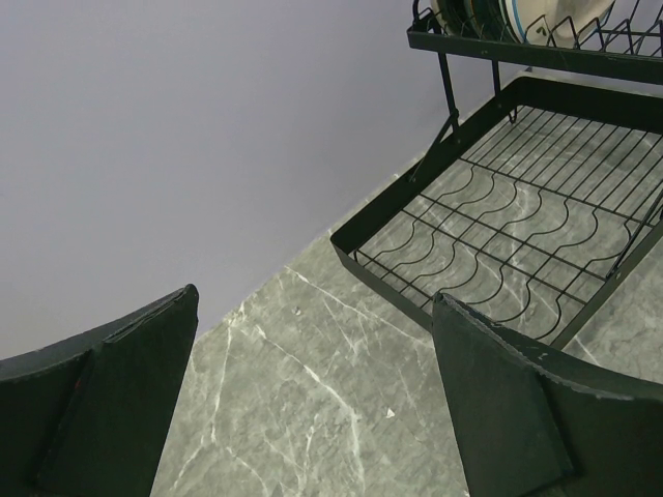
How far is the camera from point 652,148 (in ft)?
1.717

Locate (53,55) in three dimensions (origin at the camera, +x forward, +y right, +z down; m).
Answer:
(0.376, -0.259, -0.183)

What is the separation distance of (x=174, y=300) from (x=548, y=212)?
50.6 centimetres

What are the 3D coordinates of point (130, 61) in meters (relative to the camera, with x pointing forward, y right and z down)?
(0.410, -0.204, -0.194)

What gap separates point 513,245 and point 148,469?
480 mm

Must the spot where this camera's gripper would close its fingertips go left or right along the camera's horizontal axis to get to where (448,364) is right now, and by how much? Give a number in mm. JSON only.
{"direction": "right", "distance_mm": 43}

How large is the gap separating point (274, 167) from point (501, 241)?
0.314m

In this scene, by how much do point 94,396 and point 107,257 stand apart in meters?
0.460

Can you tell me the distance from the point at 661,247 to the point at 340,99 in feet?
1.404

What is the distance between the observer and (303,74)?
0.518 m

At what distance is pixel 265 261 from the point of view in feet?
2.042

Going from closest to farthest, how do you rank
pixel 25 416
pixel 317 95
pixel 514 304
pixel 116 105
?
1. pixel 25 416
2. pixel 116 105
3. pixel 514 304
4. pixel 317 95

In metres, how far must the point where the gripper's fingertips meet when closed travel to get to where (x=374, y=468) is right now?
0.335

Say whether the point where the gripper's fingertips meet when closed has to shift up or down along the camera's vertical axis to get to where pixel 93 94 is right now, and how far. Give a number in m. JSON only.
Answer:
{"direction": "up", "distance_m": 0.176}

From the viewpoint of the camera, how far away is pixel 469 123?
599mm

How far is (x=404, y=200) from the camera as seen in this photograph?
23.31 inches

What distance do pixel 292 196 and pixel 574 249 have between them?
37.1 centimetres

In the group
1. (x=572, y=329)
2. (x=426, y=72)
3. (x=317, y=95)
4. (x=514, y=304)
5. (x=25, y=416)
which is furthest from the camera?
(x=426, y=72)

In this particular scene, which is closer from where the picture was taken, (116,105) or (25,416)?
(25,416)

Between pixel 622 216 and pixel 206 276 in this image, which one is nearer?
pixel 622 216

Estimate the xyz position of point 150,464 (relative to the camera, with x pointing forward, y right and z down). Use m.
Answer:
(0.112, -0.050, 0.060)

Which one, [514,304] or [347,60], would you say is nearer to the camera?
[514,304]

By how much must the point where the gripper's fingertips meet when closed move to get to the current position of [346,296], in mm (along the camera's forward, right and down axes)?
(413, 29, 45)

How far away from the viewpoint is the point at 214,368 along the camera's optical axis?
0.565 m

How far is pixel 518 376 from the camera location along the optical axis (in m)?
0.081

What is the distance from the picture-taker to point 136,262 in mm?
511

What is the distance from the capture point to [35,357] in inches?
3.34
